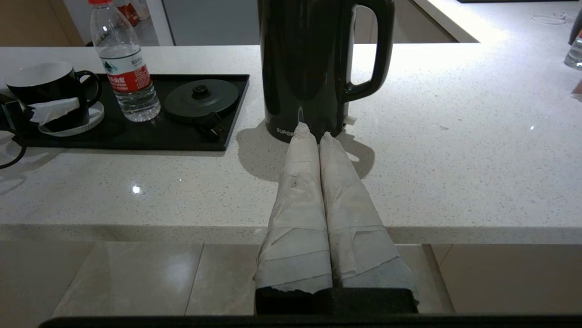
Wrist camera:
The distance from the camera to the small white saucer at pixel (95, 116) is 51 centimeters.
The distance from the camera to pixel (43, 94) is 43 centimeters.
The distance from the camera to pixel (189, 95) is 55 centimeters.
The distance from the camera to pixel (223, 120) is 51 centimeters.
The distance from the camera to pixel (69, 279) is 117 centimeters.
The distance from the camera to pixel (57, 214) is 37 centimeters.
